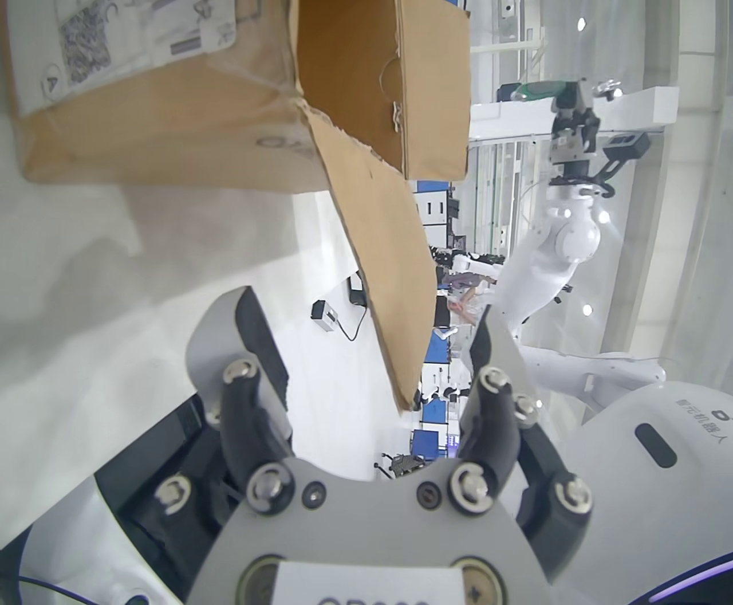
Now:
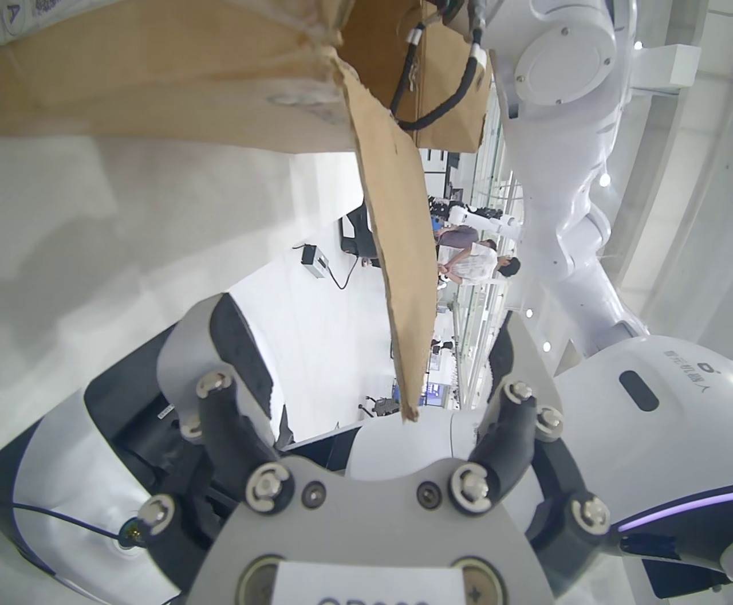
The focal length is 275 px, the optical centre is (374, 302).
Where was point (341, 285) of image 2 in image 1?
[351, 337]
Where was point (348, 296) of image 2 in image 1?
[358, 348]
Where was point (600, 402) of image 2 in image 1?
[618, 459]
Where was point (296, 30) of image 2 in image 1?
moved
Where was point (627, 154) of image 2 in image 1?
[622, 192]
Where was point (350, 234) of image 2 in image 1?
[358, 286]
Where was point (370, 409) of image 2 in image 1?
[386, 468]
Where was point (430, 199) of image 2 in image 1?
[433, 250]
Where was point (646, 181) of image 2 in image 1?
[646, 216]
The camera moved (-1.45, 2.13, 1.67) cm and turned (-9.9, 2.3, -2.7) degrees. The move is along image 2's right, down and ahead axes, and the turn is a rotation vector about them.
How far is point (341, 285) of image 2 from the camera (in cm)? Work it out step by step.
In image 1: (351, 337)
Lens distortion: small
Corrected for the turn = (351, 337) rotated by (9.9, -2.3, 2.7) degrees = (340, 288)
Parallax in y = 288 − 285 = 3 px, too small to triangulate
Estimated depth ≈ 267.4 cm
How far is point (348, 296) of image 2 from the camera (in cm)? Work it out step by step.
In image 1: (358, 348)
Lens distortion: small
Corrected for the turn = (358, 348) rotated by (9.9, -2.3, 2.7) degrees = (346, 299)
Parallax in y = 299 − 296 = 3 px, too small to triangulate
Estimated depth ≈ 292.2 cm
